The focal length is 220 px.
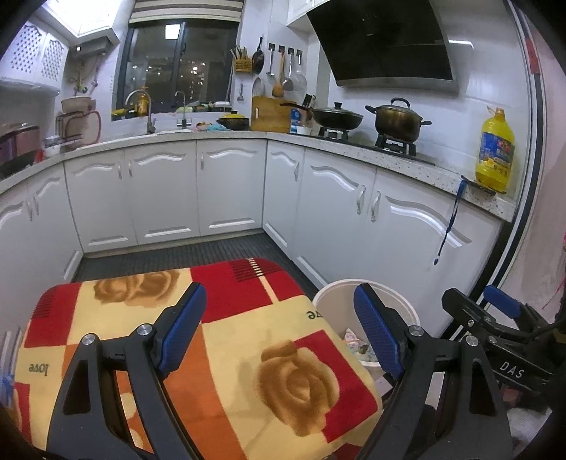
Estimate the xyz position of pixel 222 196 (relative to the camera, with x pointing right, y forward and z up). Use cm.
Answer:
(-38.4, 141.2, 23.4)

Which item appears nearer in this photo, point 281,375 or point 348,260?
point 281,375

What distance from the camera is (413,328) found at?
2.99 inches

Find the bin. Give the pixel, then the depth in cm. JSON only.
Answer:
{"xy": [328, 301], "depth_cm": 53.0}

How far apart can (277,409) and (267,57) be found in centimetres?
196.3

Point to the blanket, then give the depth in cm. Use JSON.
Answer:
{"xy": [230, 354], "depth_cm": 26.4}

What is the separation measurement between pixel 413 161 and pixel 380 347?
2.257ft

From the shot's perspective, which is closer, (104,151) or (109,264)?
(104,151)

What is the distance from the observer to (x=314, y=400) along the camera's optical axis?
0.208 metres

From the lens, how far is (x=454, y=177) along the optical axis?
404 mm

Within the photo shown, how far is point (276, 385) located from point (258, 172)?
1.364 metres

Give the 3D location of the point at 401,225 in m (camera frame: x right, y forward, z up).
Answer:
(0.377, 0.605, 0.021)

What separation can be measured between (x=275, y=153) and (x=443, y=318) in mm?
1209

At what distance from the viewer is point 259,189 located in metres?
1.506

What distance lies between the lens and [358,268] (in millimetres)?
804

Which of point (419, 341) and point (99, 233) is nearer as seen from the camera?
point (419, 341)

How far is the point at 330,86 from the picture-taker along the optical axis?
146.9 cm

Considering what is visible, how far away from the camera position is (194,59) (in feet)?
4.536

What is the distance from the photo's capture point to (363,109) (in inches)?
49.49
